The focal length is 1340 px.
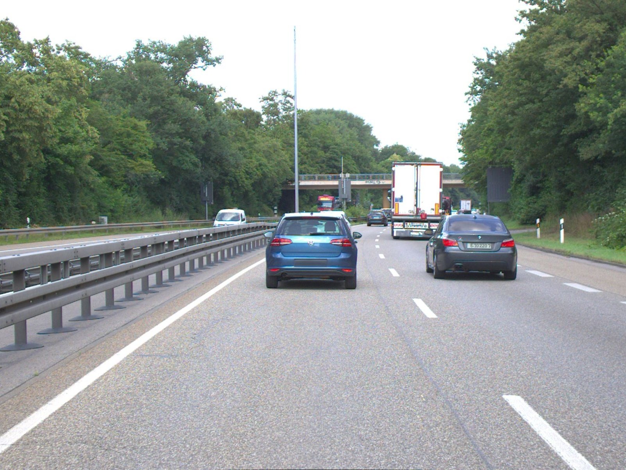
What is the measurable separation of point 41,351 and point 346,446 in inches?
264

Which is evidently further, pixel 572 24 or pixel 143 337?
pixel 572 24

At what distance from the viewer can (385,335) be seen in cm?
1631

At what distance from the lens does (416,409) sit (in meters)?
10.3

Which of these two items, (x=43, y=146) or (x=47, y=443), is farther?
(x=43, y=146)

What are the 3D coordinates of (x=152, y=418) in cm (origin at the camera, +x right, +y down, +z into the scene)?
(-117, 133, 980)

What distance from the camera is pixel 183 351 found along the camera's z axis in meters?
14.3

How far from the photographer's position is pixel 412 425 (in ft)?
31.5

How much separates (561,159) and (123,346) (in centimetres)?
6353

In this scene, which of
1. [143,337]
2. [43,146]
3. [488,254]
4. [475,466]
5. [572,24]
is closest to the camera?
[475,466]

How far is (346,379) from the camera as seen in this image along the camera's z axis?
12.1 meters

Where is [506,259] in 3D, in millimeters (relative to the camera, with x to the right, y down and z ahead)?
(4041, 504, 28009)

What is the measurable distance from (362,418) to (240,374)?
265cm

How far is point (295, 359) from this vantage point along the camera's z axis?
1363cm

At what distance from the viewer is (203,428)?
30.4 ft

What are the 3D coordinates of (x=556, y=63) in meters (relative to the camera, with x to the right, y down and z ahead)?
(11.49, -8.02, 63.18)

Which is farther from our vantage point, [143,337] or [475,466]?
[143,337]

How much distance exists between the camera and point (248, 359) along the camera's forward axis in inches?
533

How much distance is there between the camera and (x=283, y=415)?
10011 mm

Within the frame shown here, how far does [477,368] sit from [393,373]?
0.96 metres

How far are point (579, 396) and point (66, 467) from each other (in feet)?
15.9

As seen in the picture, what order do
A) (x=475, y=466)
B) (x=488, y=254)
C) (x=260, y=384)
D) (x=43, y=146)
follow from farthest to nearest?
(x=43, y=146)
(x=488, y=254)
(x=260, y=384)
(x=475, y=466)

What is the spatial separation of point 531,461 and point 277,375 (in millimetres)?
4466
